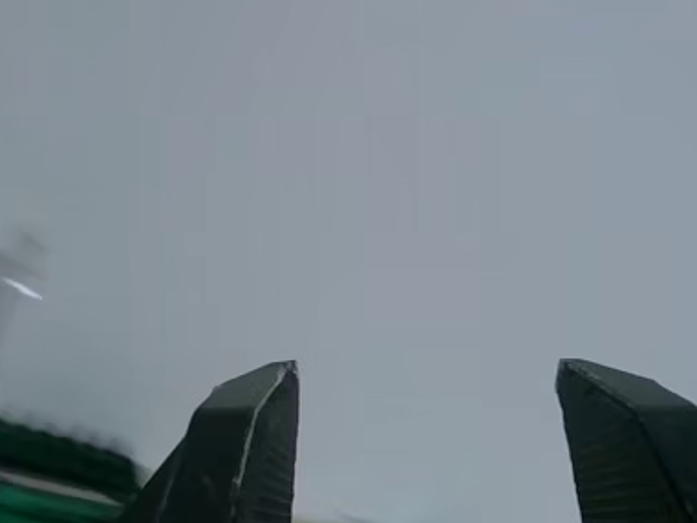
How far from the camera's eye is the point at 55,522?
453 millimetres

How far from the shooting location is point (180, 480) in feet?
0.221

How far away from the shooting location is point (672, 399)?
0.077 m

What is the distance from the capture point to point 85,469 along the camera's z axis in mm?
508

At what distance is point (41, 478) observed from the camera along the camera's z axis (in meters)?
0.473

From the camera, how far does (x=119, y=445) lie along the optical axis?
576 millimetres

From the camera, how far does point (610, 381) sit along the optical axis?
0.284 feet

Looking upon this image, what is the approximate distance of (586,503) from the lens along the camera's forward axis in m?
0.090

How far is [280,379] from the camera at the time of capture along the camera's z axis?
89 millimetres
